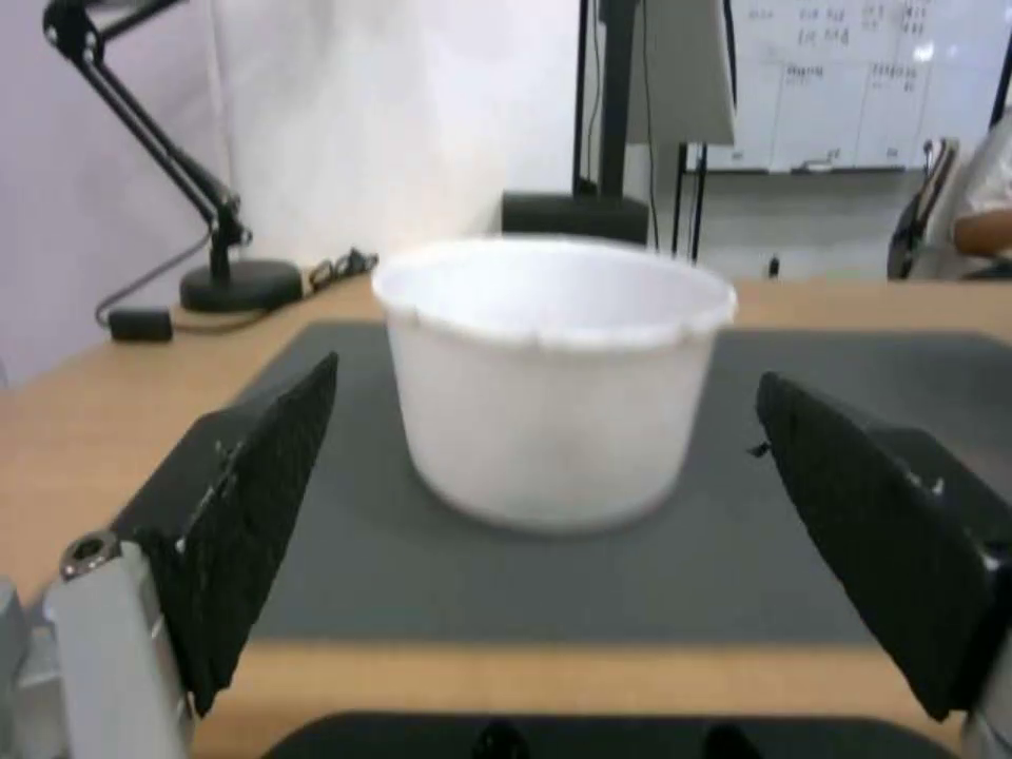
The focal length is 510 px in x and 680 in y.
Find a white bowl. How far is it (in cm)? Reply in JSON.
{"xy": [552, 381], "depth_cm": 26.1}
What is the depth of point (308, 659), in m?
0.23
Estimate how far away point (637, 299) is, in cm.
39.6
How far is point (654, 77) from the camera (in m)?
1.84
